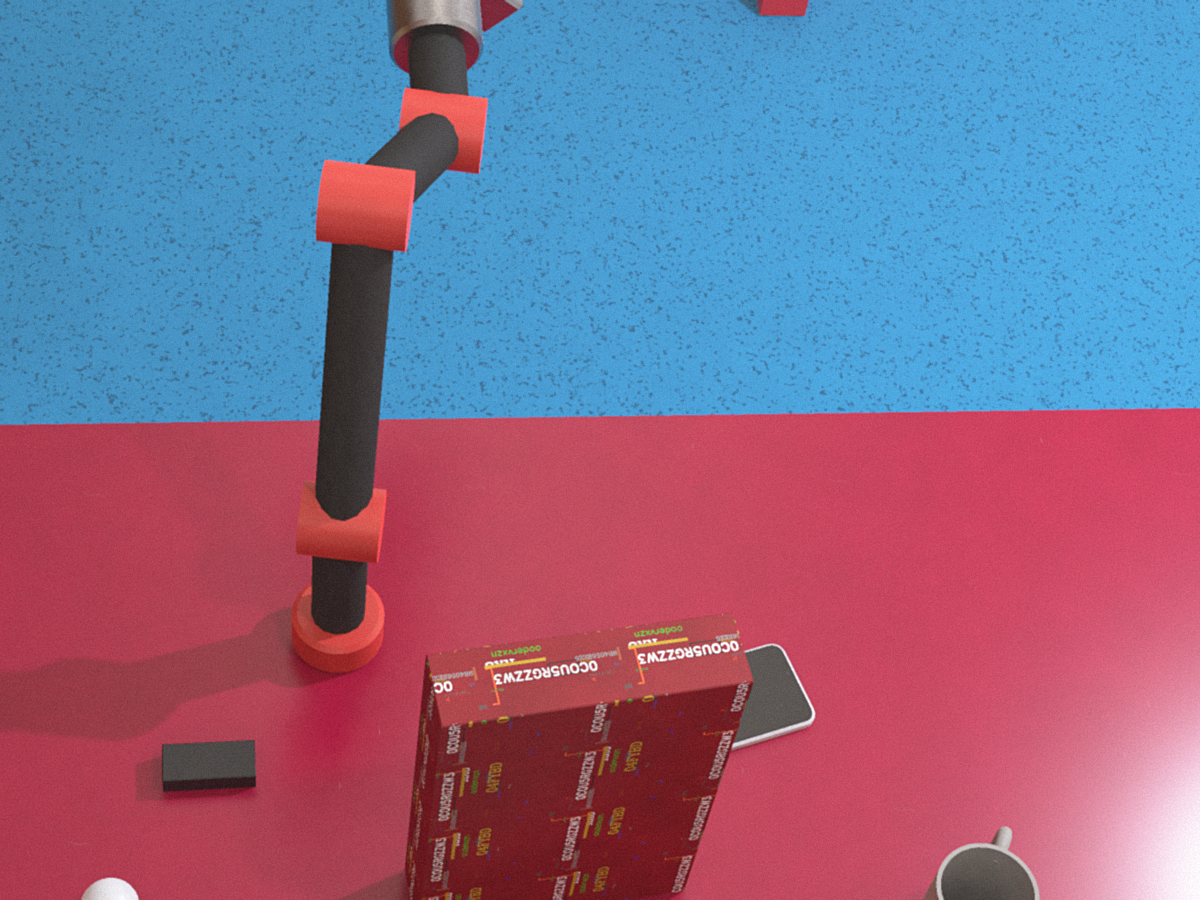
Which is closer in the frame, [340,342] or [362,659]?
[340,342]

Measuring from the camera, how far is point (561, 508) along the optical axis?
179.7cm

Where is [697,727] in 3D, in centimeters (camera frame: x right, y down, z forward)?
(6.1, 17.4, 140.5)

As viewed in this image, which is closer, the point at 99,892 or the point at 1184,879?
the point at 99,892

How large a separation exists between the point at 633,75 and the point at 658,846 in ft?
5.477

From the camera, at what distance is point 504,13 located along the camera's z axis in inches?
65.33

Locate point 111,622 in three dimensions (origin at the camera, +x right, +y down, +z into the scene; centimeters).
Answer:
(-36.8, 13.0, 168.9)

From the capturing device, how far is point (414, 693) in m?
1.683

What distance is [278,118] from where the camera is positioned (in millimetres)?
2898

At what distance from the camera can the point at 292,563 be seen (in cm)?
173.8

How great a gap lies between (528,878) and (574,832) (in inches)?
2.62

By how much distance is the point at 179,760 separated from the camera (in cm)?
160.9

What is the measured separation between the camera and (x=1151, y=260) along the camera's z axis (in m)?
2.926

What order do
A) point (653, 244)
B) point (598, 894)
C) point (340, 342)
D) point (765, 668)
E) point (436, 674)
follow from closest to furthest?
point (436, 674)
point (340, 342)
point (598, 894)
point (765, 668)
point (653, 244)

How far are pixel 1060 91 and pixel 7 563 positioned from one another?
185.3 cm

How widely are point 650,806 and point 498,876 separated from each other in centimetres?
12.1

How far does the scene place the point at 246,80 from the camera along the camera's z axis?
115.40 inches
